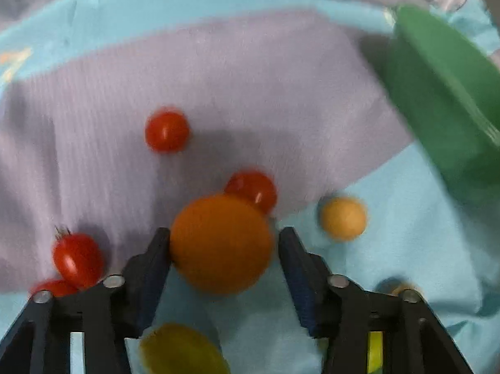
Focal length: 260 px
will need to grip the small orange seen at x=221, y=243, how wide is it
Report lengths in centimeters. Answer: The span of the small orange seen at x=221, y=243 from edge to edge is 4.3 cm.
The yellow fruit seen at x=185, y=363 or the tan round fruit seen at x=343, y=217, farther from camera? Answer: Comparing the tan round fruit seen at x=343, y=217 and the yellow fruit seen at x=185, y=363, the more distant object is the tan round fruit.
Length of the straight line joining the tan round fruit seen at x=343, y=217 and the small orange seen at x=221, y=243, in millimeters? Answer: The straight-line distance between the tan round fruit seen at x=343, y=217 and the small orange seen at x=221, y=243 is 68 mm.
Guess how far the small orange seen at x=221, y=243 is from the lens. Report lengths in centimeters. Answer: The estimated depth of the small orange seen at x=221, y=243 from the camera is 9.7 cm.
